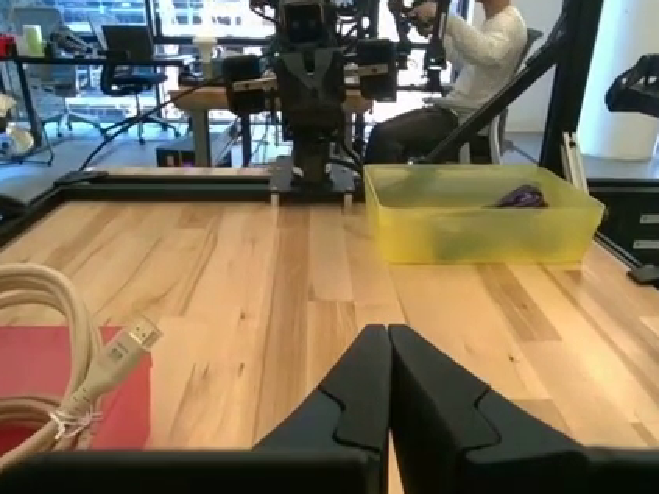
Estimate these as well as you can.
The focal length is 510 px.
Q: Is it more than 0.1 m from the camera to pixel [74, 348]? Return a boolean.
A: True
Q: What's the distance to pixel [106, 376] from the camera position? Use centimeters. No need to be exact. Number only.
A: 26
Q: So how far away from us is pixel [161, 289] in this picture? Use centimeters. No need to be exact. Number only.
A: 51
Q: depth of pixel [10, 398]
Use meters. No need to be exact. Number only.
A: 0.32
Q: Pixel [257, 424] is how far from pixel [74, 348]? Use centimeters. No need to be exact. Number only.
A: 13
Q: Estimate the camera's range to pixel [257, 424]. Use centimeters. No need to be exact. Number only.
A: 33
